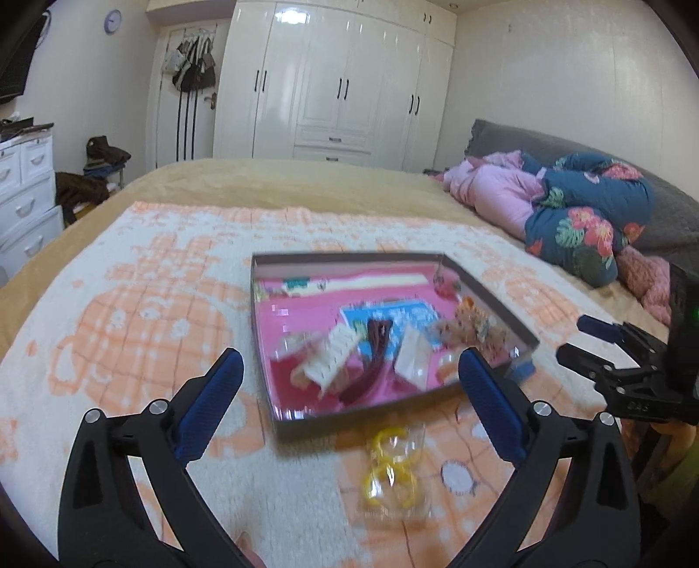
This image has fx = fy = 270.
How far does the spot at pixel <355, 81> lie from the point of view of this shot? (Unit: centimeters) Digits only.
212.8
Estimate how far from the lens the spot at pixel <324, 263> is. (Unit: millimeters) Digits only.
363
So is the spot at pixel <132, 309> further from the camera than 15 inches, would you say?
No.
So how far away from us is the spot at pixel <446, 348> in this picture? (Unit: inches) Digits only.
11.2
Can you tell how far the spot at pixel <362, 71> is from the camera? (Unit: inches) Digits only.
81.7
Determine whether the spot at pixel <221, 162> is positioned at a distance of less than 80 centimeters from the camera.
No.
